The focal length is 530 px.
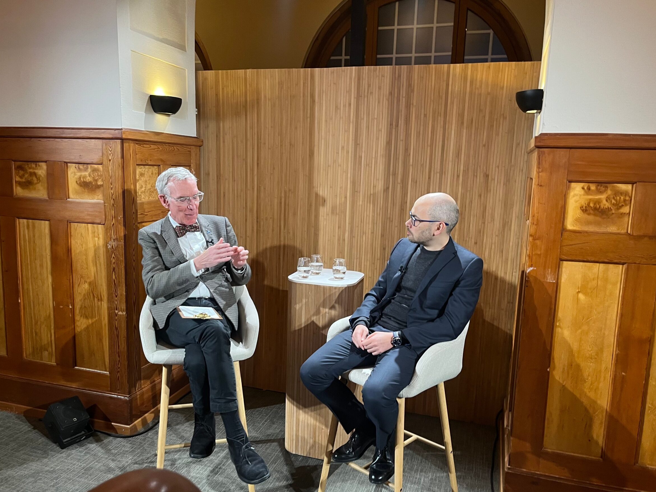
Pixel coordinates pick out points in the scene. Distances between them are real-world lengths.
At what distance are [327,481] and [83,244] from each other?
6.18 ft

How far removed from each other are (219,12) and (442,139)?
11.2 ft

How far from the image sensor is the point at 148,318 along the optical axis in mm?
2559

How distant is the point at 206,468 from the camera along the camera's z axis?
2747mm

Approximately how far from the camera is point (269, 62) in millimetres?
5307

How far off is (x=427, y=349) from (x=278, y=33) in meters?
4.01

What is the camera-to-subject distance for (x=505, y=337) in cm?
318

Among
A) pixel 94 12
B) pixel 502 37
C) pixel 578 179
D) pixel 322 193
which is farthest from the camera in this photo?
pixel 502 37

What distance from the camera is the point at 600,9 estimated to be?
2225 mm

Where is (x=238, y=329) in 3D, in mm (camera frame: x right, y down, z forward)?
(-467, 432, 2742)

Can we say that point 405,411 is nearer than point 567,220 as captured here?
No

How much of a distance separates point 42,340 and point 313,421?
176 cm

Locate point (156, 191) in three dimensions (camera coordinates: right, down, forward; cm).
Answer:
(-105, -33, 322)

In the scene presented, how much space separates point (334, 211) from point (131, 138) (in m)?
1.26

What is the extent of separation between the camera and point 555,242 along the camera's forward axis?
239 cm

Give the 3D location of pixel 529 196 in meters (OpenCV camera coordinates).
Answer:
(1.02, -0.25, 2.69)

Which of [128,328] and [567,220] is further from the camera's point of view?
[128,328]

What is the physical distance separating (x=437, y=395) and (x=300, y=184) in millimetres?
1527

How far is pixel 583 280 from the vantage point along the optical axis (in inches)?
94.3

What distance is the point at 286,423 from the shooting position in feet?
9.56

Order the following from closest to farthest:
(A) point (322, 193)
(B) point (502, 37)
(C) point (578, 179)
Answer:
(C) point (578, 179)
(A) point (322, 193)
(B) point (502, 37)

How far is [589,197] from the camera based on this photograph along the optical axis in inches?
92.1

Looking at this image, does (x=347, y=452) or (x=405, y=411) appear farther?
(x=405, y=411)
